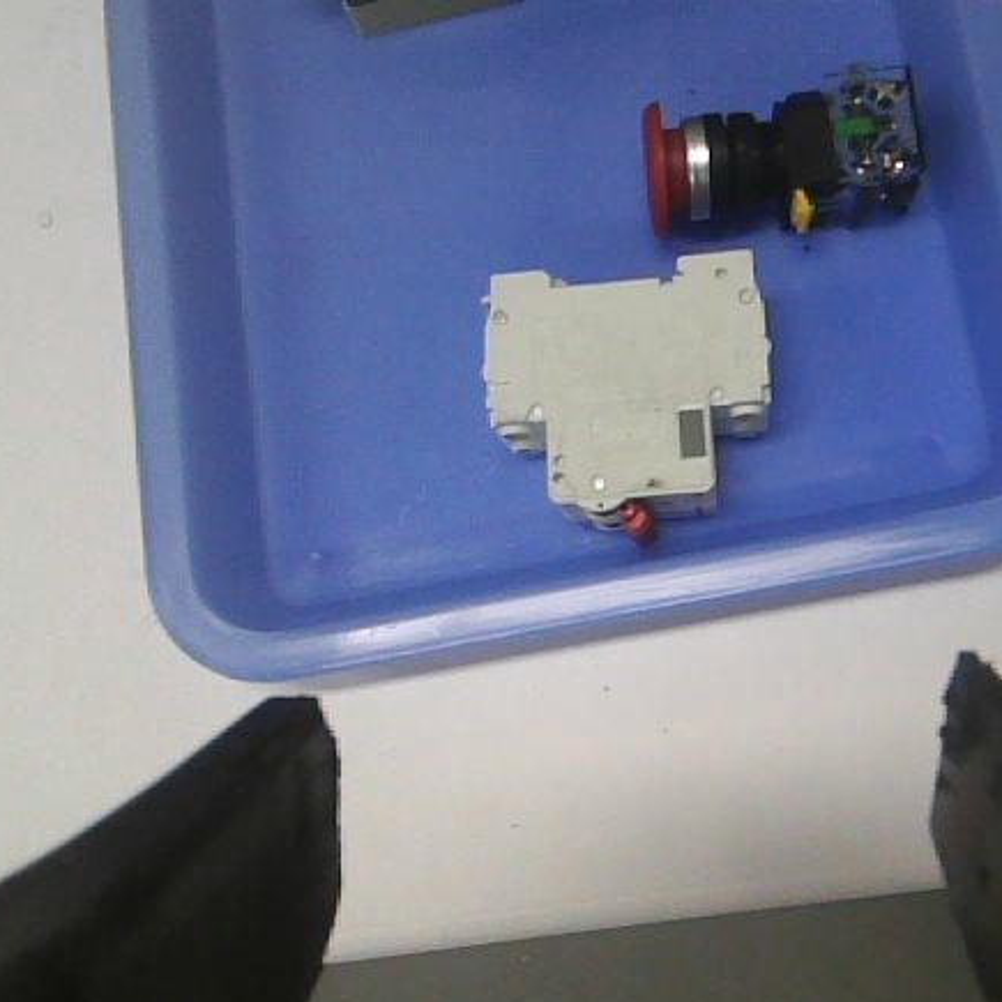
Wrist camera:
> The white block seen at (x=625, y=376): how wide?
About 7.6 centimeters across.
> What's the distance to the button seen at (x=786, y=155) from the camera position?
The camera is 31.9 centimeters from the button seen at (x=786, y=155).
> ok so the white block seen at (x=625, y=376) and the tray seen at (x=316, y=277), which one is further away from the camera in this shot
Looks like the tray.
